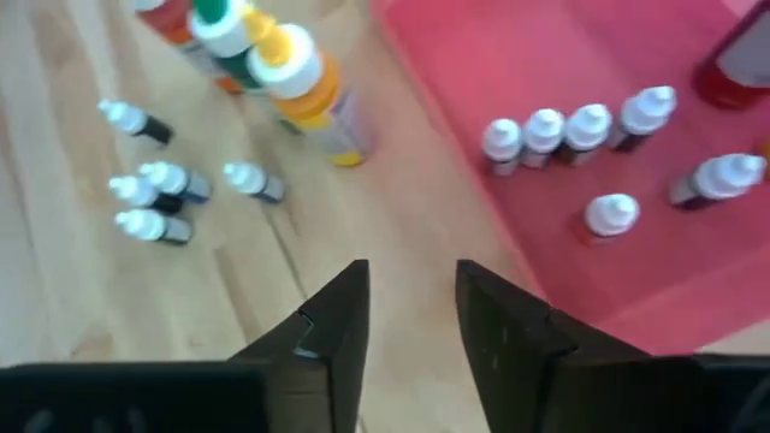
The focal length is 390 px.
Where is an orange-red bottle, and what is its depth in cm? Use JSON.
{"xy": [730, 79], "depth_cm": 18.5}
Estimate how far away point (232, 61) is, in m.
0.184
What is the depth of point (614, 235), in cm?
17.3
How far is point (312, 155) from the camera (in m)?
0.253
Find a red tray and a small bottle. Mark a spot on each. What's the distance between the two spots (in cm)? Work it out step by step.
Red tray: at (507, 58), depth ~ 23.7 cm
Small bottle: at (728, 173), depth ~ 15.7 cm
Difference across the image ~ 10.2 cm
Depth difference = 23.7 - 15.7 = 8.0 cm
Straight-line distance = sqrt(difference across the image**2 + depth difference**2) = sqrt(10.2**2 + 8.0**2) = 13.0 cm
